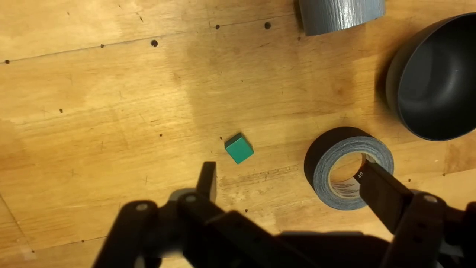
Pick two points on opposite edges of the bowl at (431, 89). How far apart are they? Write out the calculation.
Actual span ≈ 15.9 cm
Edge pixels: (430, 25), (430, 140)
Span in pixels = 140 − 25 = 115 px
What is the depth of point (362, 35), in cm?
39.8
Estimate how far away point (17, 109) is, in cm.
38.8
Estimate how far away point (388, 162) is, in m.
0.420
